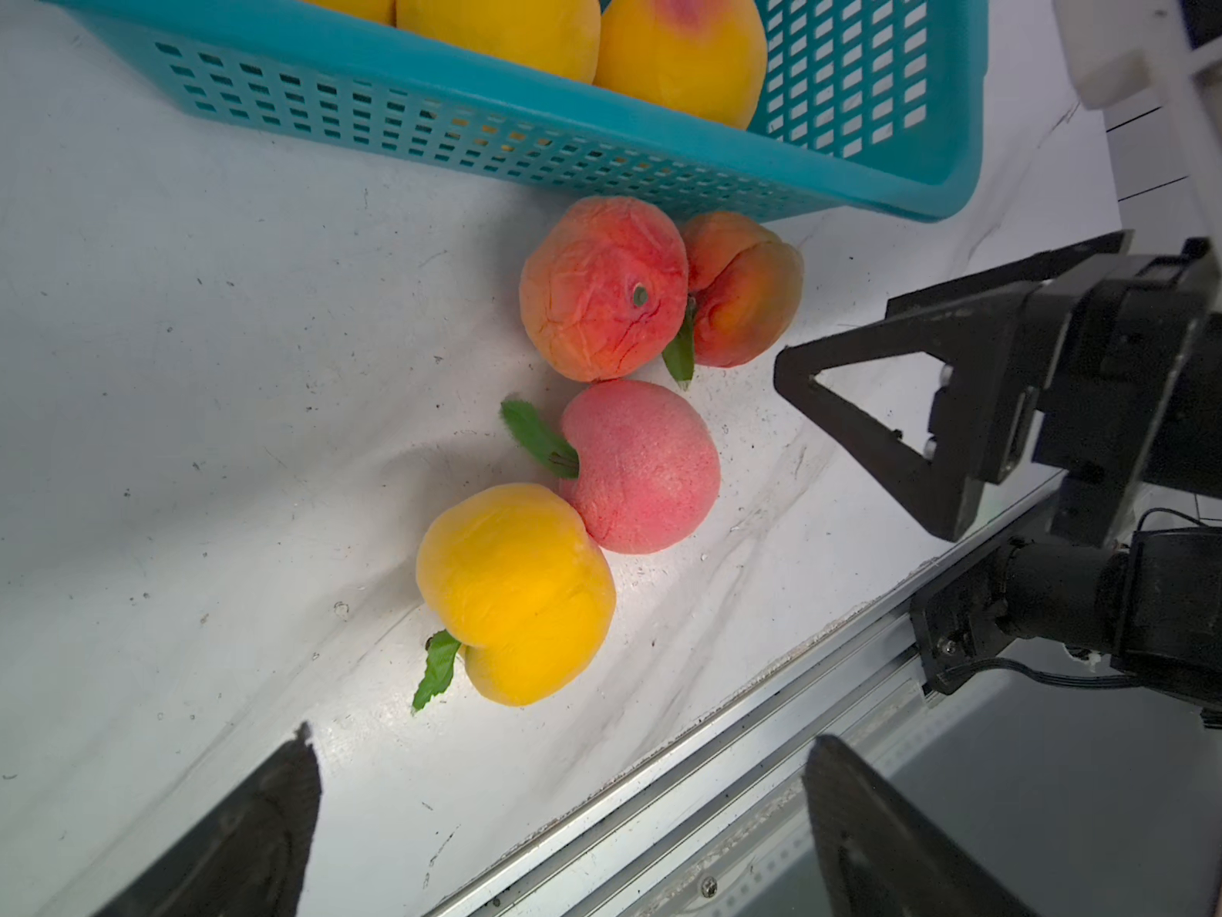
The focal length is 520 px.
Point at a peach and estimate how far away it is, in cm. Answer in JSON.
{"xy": [605, 271], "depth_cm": 19.1}
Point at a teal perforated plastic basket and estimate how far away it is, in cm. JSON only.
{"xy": [867, 126], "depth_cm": 24.1}
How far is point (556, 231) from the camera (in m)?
0.198
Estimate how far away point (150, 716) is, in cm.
19.9
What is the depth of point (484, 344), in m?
0.244
